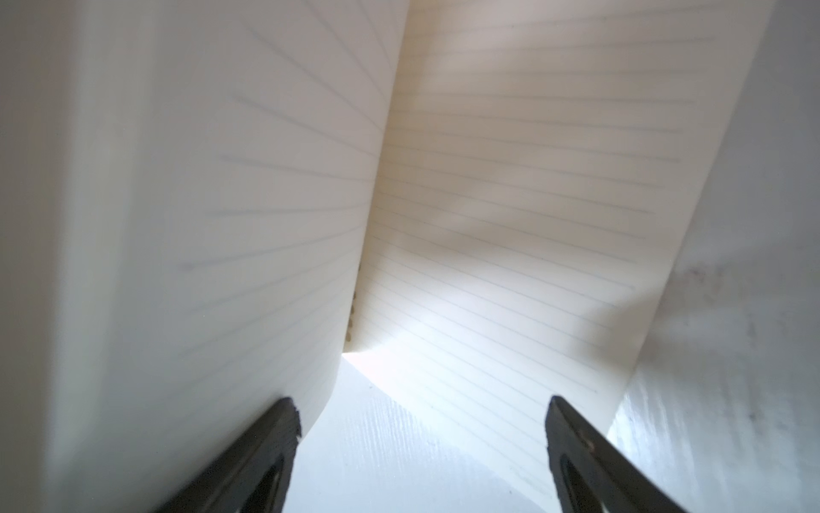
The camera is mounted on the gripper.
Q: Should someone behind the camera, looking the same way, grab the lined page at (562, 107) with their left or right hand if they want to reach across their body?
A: left
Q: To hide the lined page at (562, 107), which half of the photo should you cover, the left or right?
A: right
